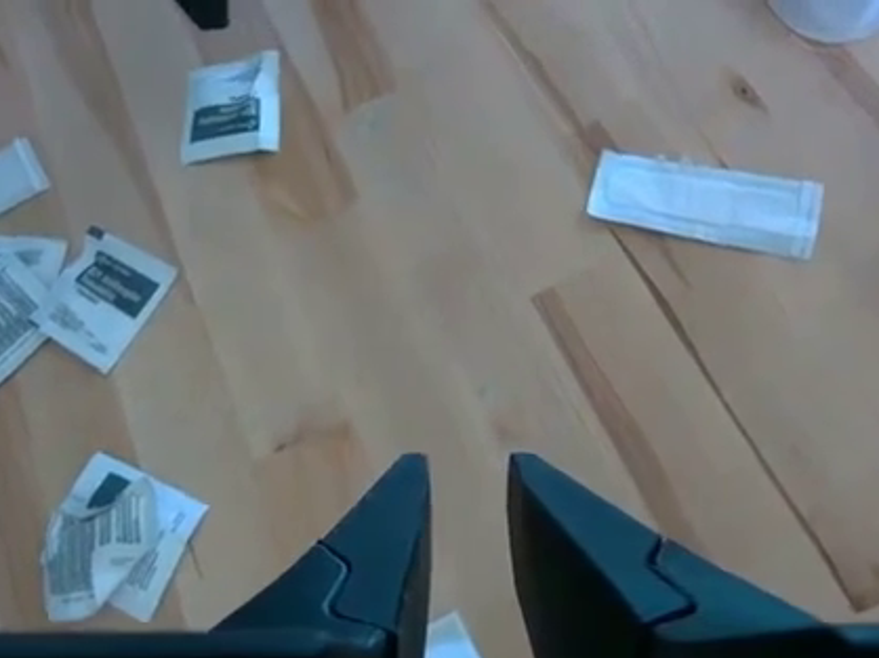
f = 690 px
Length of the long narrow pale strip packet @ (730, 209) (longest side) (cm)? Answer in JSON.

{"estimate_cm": 9.1}

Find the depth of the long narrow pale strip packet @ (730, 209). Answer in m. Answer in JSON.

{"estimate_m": 0.282}

